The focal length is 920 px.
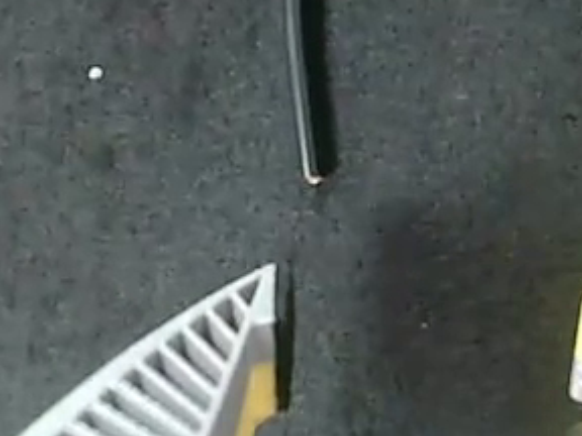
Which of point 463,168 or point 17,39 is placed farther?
point 17,39

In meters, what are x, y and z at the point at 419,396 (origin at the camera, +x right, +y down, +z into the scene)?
(0.019, 0.026, 0.137)

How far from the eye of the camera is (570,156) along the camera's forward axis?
0.421ft

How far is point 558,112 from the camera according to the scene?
0.13m

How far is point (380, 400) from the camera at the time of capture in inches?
5.45

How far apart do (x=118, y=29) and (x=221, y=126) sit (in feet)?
0.08

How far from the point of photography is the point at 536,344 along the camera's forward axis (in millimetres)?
131

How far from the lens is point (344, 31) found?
13.7 cm

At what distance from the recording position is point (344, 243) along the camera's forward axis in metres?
0.14

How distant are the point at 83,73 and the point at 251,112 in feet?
0.10

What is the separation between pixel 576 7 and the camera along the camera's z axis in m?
0.13

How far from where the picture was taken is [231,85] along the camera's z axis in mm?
143

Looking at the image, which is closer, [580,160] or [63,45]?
[580,160]

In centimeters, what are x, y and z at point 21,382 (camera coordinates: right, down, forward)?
(-4.5, 2.7, 15.7)

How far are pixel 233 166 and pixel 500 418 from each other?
2.15 inches

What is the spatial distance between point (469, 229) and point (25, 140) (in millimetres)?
75

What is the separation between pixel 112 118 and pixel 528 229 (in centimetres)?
6.8

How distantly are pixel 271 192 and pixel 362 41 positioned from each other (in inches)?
1.07

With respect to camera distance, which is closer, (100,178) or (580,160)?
(580,160)

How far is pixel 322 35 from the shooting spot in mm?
138

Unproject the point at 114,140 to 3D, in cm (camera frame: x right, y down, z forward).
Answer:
(-2.9, -1.3, 15.0)
